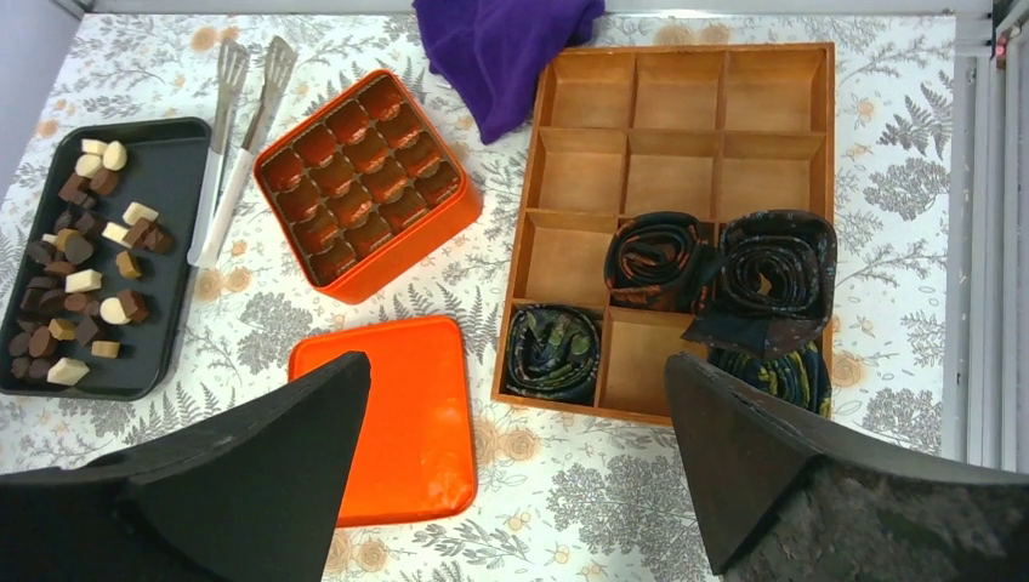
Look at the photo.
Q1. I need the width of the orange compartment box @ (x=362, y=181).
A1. About 184 mm.

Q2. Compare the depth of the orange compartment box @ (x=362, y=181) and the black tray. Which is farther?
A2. The black tray.

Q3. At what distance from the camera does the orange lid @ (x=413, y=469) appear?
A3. About 487 mm.

